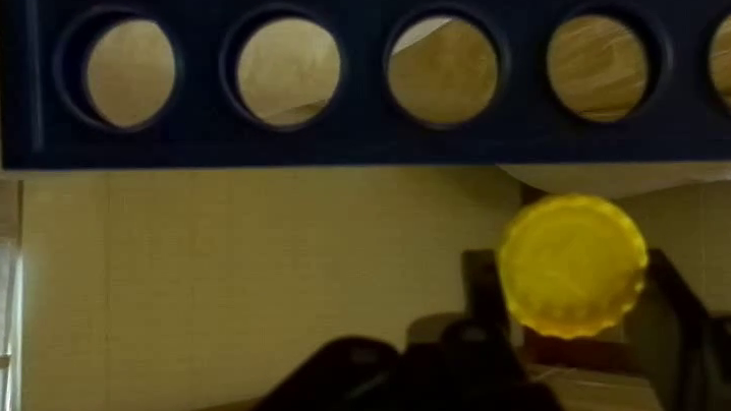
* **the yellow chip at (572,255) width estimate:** 0.031 meters
